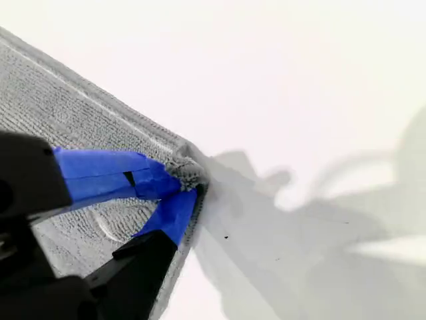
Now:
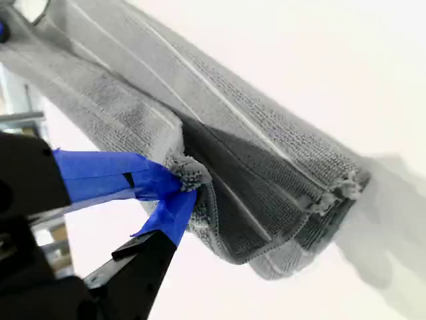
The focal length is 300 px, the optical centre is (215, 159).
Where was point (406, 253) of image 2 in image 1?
[290, 253]
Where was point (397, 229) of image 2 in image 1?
[281, 225]
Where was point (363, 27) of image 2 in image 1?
out of view
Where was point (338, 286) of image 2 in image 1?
[215, 292]
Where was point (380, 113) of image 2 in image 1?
[272, 81]
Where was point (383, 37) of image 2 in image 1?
out of view
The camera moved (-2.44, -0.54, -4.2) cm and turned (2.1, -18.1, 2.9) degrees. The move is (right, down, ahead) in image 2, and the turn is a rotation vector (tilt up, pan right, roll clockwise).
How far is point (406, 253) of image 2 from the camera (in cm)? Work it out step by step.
Same point in image 1: (290, 253)
Lens distortion: small
Corrected for the turn = (290, 253) rotated by (-2.1, 18.1, -2.9) degrees = (412, 273)
Parallax in y = 273 − 253 = 20 px
Pixels from centre = 273 − 159 = 114 px
Depth = (focal length × move down − pixels from centre × move ahead) ÷ parallax = (300 × (-0.54) − 114 × (-4.2)) ÷ 20 = (-162 − (-478.8)) ÷ 20 = 316.8 ÷ 20 = 15.8 cm
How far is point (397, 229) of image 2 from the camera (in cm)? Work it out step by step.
Same point in image 1: (281, 225)
Lens distortion: small
Corrected for the turn = (281, 225) rotated by (-2.1, 18.1, -2.9) degrees = (397, 240)
Parallax in y = 240 − 229 = 11 px
Pixels from centre = 240 − 159 = 81 px
Depth = (focal length × move down − pixels from centre × move ahead) ÷ parallax = (300 × (-0.54) − 81 × (-4.2)) ÷ 11 = (-162 − (-340.2)) ÷ 11 = 178.2 ÷ 11 = 16.2 cm
